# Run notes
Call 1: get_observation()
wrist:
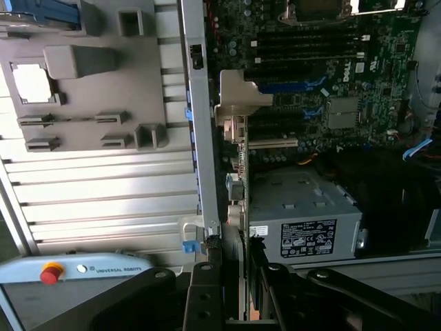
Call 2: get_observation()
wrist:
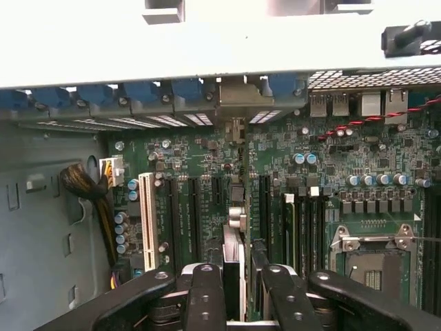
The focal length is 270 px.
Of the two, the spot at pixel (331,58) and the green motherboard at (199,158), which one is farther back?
the green motherboard at (199,158)

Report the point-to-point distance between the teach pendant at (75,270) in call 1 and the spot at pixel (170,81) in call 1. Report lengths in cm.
36.3 centimeters

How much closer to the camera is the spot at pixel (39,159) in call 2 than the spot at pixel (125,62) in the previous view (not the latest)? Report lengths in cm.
21.5 centimeters

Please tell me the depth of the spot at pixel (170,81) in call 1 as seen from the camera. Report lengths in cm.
39.6 centimeters

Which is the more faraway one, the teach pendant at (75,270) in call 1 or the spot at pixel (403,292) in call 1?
the spot at pixel (403,292) in call 1

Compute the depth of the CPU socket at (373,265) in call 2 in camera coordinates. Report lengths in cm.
23.9 centimeters

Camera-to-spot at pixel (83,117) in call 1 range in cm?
40.4 centimeters

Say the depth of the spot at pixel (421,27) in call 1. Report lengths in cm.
36.4 centimeters

